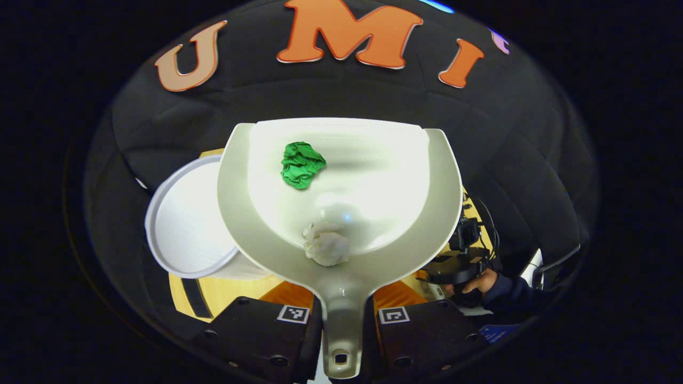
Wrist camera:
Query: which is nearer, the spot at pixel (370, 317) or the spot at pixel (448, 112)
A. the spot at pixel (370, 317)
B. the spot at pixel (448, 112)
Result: A. the spot at pixel (370, 317)
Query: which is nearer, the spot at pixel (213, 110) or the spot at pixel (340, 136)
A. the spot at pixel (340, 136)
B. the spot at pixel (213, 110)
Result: A. the spot at pixel (340, 136)
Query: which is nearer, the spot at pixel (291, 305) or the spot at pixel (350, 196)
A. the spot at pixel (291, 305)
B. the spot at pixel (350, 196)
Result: A. the spot at pixel (291, 305)
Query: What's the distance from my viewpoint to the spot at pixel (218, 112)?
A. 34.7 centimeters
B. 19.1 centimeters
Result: A. 34.7 centimeters
